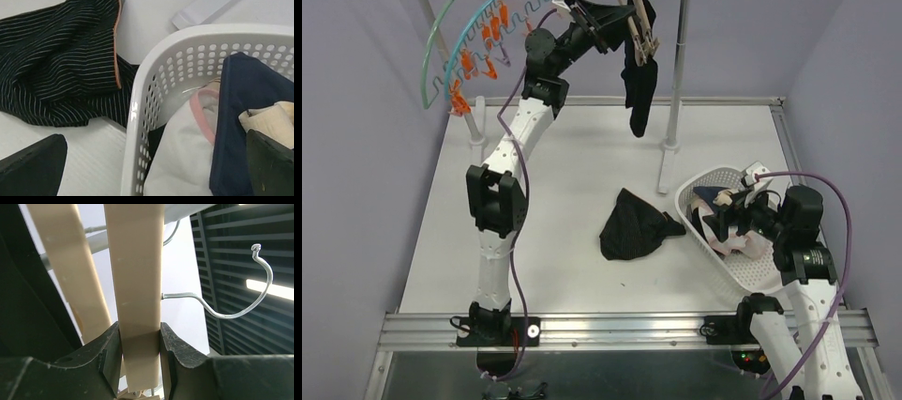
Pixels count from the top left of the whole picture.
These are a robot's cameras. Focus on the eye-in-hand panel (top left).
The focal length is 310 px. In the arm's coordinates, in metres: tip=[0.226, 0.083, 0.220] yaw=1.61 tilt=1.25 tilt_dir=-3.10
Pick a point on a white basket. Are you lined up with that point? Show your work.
White basket: pixel (137, 97)
Spot straight below the gripper: (161, 173)
Offset right in the picture ≈ -0.021 m
Offset up in the picture ≈ 0.068 m
Picture right, in the arm's axes = (cos(yaw), sin(yaw)) = (cos(1.61), sin(1.61)) = (-0.039, 0.999)
Picture up, in the arm's axes = (-sin(yaw), cos(yaw)) = (-0.999, -0.039)
Move = offset right · picture right + offset up · picture up = -0.021 · (-0.039, 0.999) + 0.068 · (-0.999, -0.039) = (-0.067, -0.024) m
New position = tip + move = (0.226, 0.083) + (-0.067, -0.024) = (0.159, 0.059) m
Distance to move = √((-0.067)² + (-0.024)²) = 0.071 m
Lined up (within 0.02 m)? 0.071 ≥ 0.02, so no
